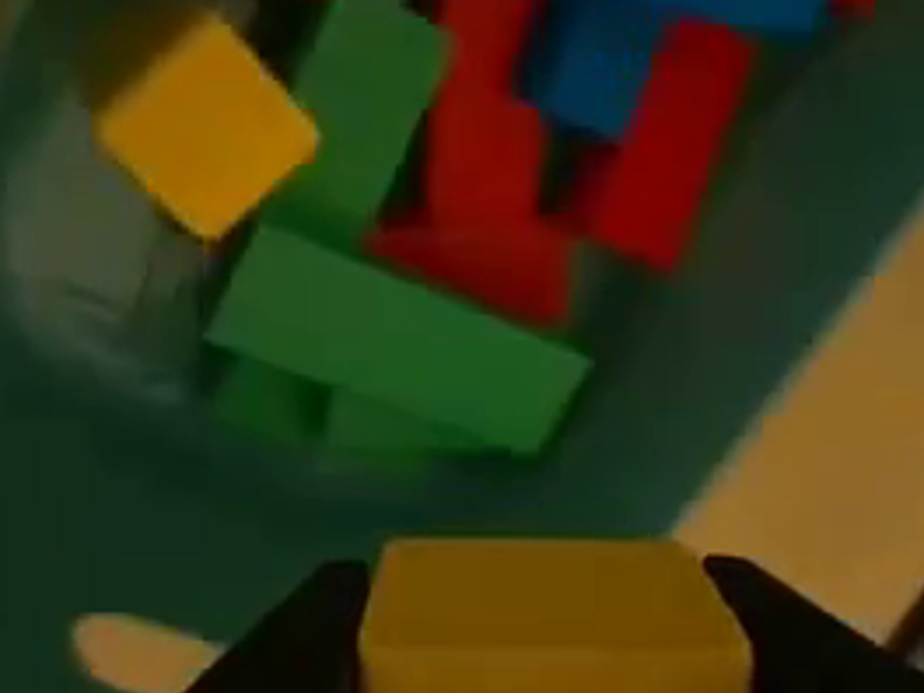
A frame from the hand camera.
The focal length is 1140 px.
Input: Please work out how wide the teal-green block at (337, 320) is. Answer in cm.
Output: 2.7 cm
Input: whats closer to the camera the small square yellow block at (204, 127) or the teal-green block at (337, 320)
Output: The small square yellow block
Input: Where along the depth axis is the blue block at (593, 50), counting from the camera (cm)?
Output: 23.2 cm
